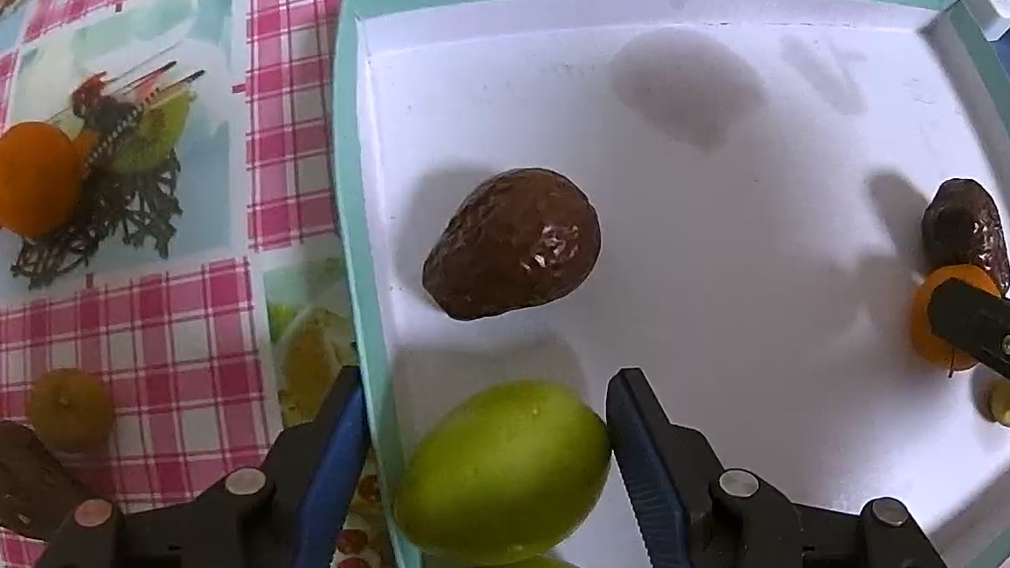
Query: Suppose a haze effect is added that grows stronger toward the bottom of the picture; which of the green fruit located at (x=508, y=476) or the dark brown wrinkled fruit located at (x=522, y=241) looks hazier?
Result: the green fruit
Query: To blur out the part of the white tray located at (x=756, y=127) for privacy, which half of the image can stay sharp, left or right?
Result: left
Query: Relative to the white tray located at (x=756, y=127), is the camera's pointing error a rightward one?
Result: no
